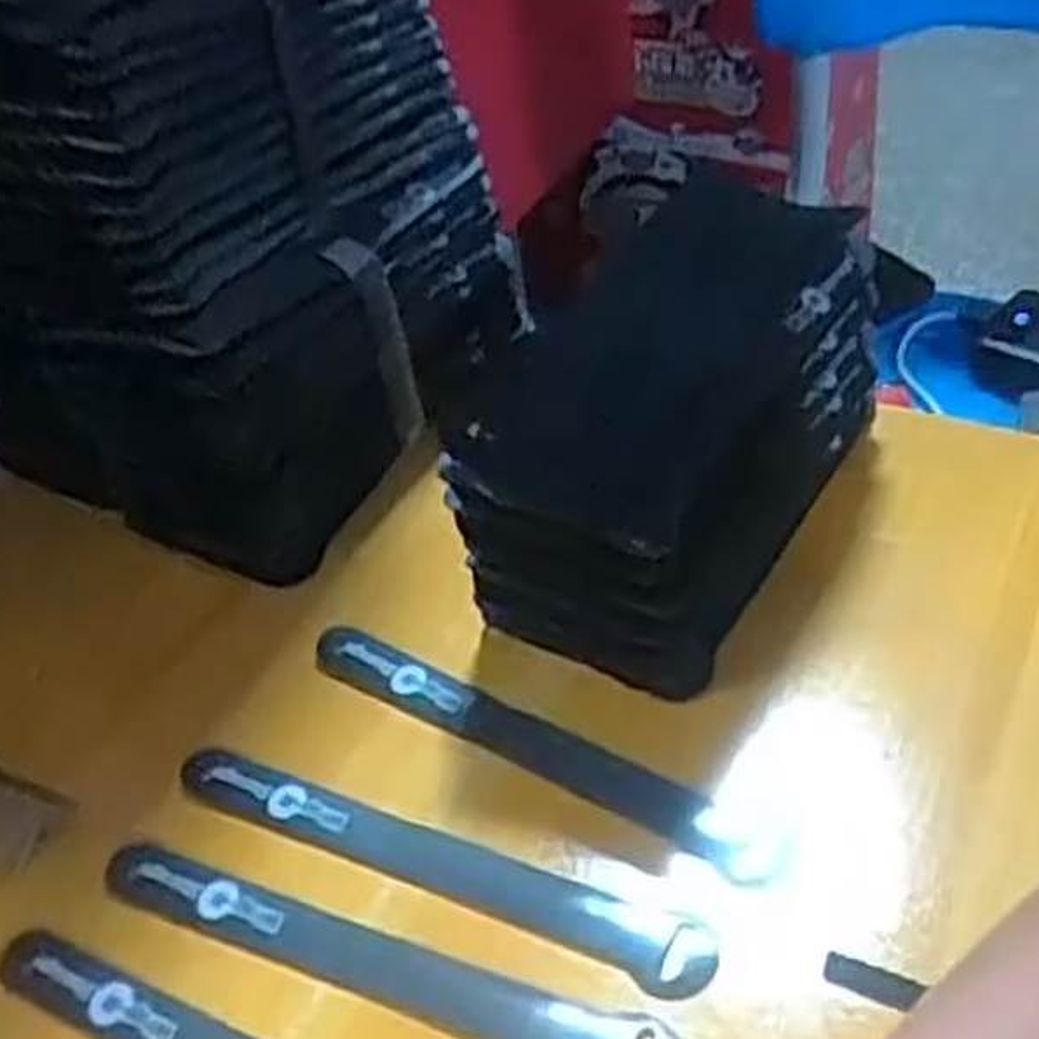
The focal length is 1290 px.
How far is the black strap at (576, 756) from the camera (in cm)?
45.1
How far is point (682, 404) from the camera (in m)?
0.453
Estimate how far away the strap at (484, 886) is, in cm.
42.0
